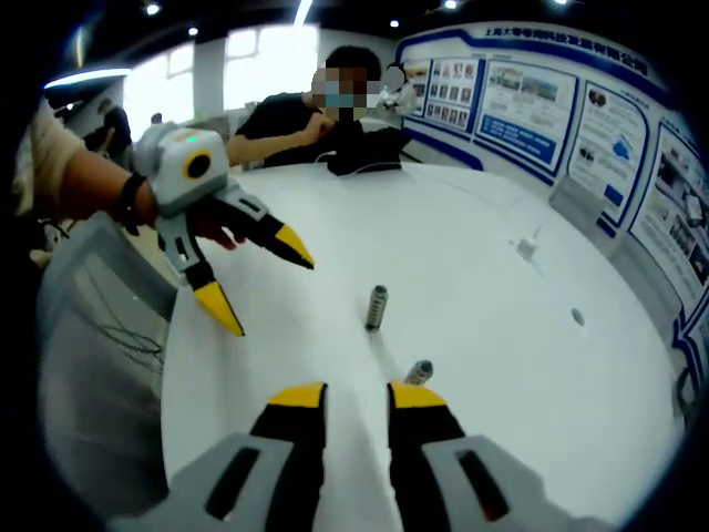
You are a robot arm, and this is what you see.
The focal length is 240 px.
Question: In this picture, how far from the camera is pixel (315, 299)? Report lengths in millimeters. No need to be exact. Leave out the unit.
Answer: 265

Question: Out of pixel (326, 330) and pixel (207, 186), which one is the farther away?
Answer: pixel (326, 330)

Question: Quick one: depth of pixel (492, 192)? Report lengths in millimeters. No need to be exact. Leave out the unit.
Answer: 644

Question: Say the depth of pixel (173, 346). Report lengths in millimeters. No need to be exact. Leave out the unit.
Answer: 190

Question: Who's farther from the camera here, pixel (350, 402) or pixel (280, 343)?
Answer: pixel (280, 343)

